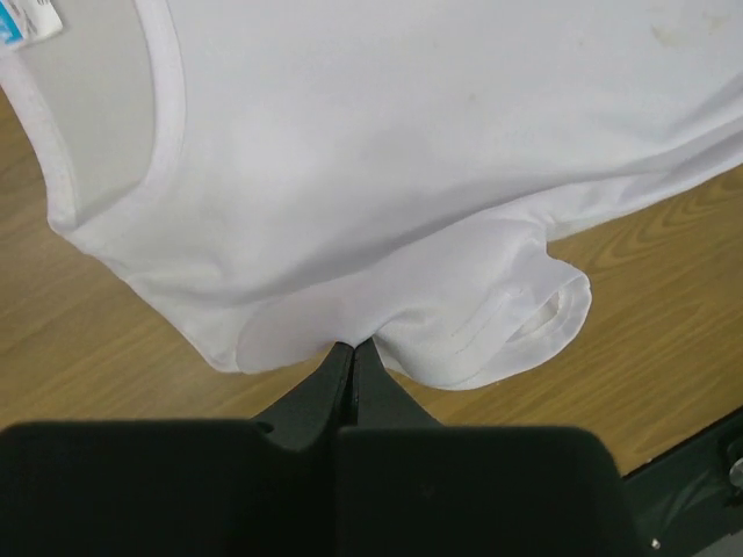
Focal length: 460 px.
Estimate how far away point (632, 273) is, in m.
0.307
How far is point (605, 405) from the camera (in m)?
0.340
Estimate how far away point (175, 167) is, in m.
0.231
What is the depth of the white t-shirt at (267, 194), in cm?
26.0
